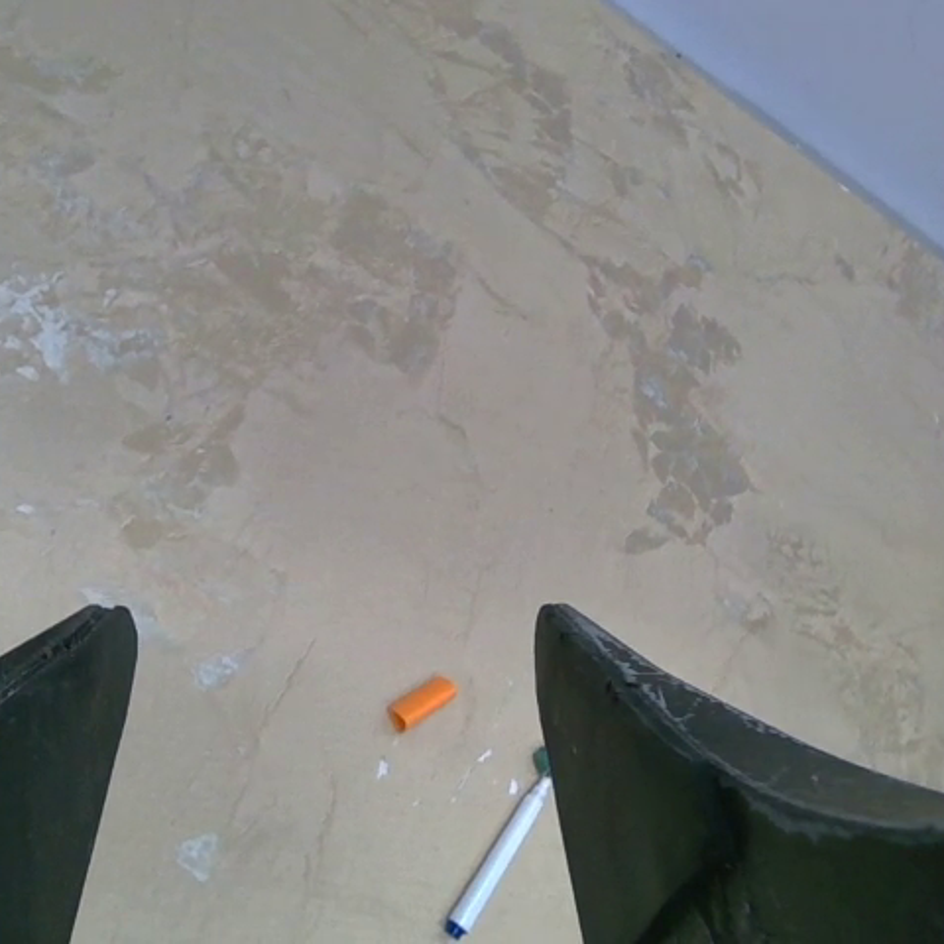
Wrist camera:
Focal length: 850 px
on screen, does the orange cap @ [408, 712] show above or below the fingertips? The orange cap @ [408, 712] appears below the fingertips in the camera image.
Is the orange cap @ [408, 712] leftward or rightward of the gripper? Should be right.
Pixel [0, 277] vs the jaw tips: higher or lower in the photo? Pixel [0, 277] is higher in the photo.
